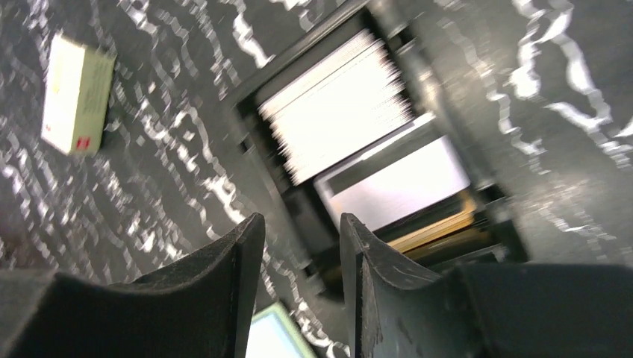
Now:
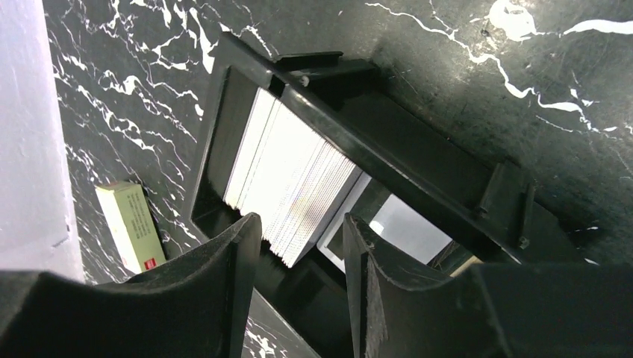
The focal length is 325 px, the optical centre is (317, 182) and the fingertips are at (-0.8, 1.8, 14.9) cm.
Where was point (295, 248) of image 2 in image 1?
[312, 171]
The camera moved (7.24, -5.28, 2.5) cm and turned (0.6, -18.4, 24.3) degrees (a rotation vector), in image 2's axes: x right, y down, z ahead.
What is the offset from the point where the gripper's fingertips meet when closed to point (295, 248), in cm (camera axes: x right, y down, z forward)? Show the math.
Same point in image 1: (312, 171)
Lens distortion: small
Corrected for the turn = (312, 171) rotated by (-0.6, 18.4, -24.3) degrees = (413, 154)
Disparity in x = 413 - 295 = 118 px
Pixels from centre = 413 - 317 = 96 px
Depth = (focal length × move right - pixels from centre × move ahead) / disparity = (325 × 7.24 - 96 × 2.5) / 118 = (2353 - 240) / 118 = 2113 / 118 = 17.9 cm
Right of the camera = (x - centre x) × depth / focal length = (295 - 317) × 17.9 / 325 = -1.2 cm
Down from the camera = (y - centre y) × depth / focal length = (248 - 182) × 17.9 / 325 = 3.6 cm
Offset = (right, down, depth) - fingertips = (-1.2, 3.6, 17.9) - (-0.8, 1.8, 14.9) = (-0.4, 1.8, 3.0) cm
Would the fingertips close on that exact spot? no
